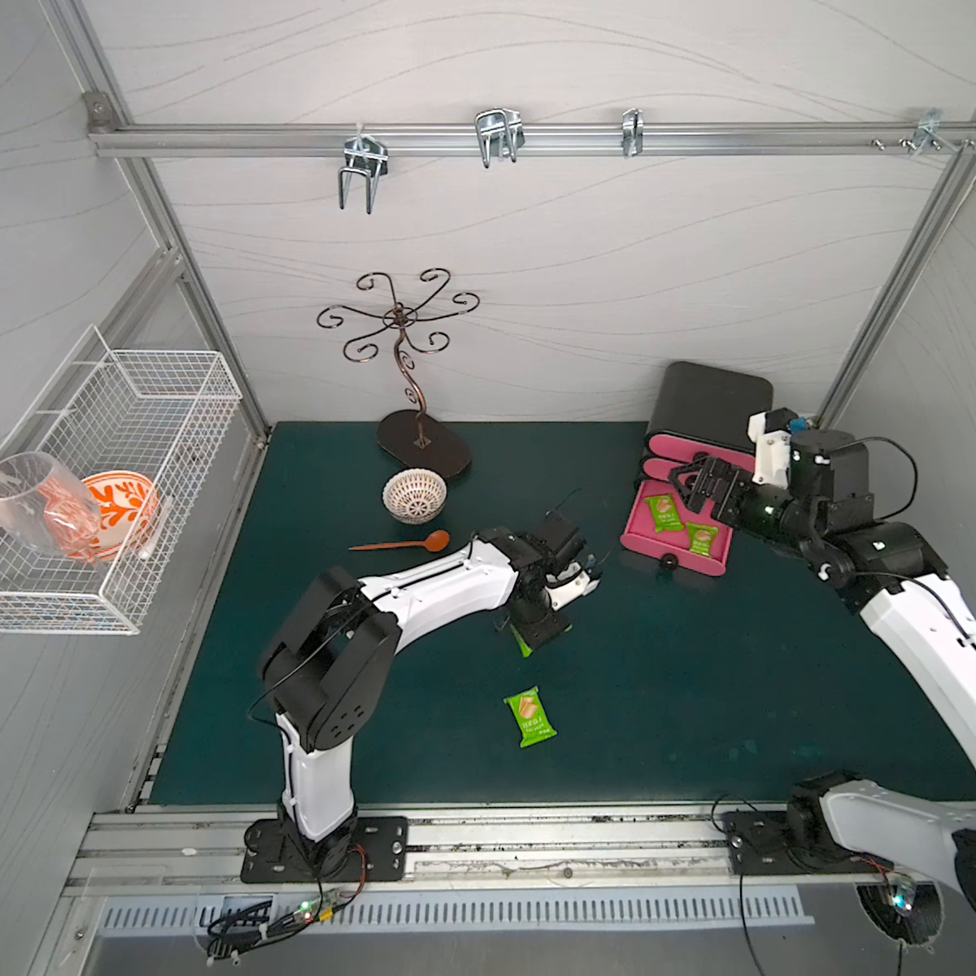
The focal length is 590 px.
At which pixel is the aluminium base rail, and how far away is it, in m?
(150, 855), 0.757 m
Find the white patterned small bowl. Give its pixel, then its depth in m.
(413, 497), 1.104 m
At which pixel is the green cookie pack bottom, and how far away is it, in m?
(527, 709), 0.856 m
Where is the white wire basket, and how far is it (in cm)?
(75, 524), 55.8 cm
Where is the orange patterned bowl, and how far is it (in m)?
(127, 504), 0.686 m
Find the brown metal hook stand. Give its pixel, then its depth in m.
(421, 440), 1.191 m
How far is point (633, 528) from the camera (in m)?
1.050
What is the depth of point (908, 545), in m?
0.520
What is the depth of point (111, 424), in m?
0.778
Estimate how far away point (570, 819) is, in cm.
78.6
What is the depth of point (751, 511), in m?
0.653
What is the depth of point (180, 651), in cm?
97.6
